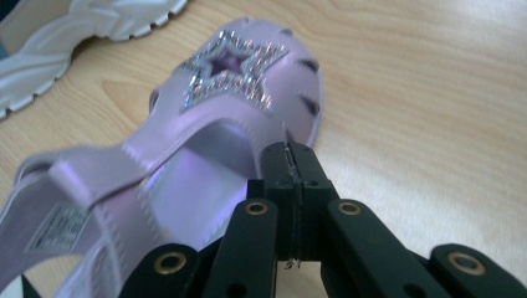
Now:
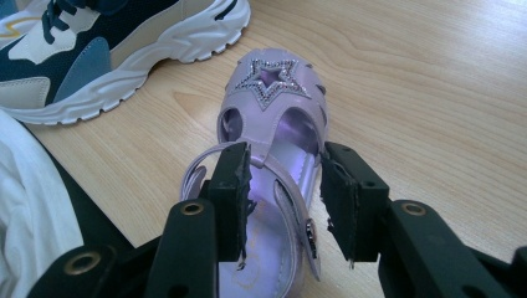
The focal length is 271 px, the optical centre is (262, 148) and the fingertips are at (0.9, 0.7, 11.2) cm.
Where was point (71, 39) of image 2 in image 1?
out of view
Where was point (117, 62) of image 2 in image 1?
[15, 44]
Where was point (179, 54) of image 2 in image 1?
[107, 29]
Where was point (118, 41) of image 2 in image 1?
[6, 14]
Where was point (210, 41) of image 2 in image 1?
[145, 10]
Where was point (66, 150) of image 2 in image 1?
out of view
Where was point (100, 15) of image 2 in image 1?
out of view
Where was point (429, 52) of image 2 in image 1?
[434, 9]
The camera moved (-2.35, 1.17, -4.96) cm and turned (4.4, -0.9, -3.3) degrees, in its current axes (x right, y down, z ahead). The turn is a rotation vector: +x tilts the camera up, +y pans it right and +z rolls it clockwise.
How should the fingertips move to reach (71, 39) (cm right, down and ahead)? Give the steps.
In image 1: out of view, so can't triangulate
Depth by eye ≈ 19.0 cm
Right of the camera ≈ -13.6 cm
Down from the camera ≈ -7.8 cm
From the fingertips = (right, down, depth) - fingertips = (-13.6, -7.8, 19.0) - (0.9, 0.7, 11.2) = (-14.5, -8.5, 7.8) cm
If I closed now, would that point be between the fingertips? no
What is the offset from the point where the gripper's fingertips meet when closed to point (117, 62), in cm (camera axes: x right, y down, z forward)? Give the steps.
In image 1: (15, 44)
Lens distortion: small
Without the rotation = (15, 44) rotated by (-4.4, 0.9, 3.3) degrees = (35, 55)
Shift in x = 35 - 117 = -82 px
Pixels from centre = 35 - 262 = -227 px
Depth = (focal length × move right - pixels from centre × move ahead) / shift = (271 × (-2.35) - (-227) × (-4.96)) / (-82) = (-636.85 - 1125.92) / (-82) = -1762.77 / (-82) = 21.5 cm
Right of the camera = (x - centre x) × depth / focal length = (117 - 262) × 21.5 / 271 = -11.5 cm
Down from the camera = (y - centre y) × depth / focal length = (62 - 148) × 21.5 / 271 = -6.8 cm
From the fingertips = (right, down, depth) - fingertips = (-11.5, -6.8, 21.5) - (0.9, 0.7, 11.2) = (-12.4, -7.5, 10.3) cm
If I closed now, would that point be between the fingertips? no
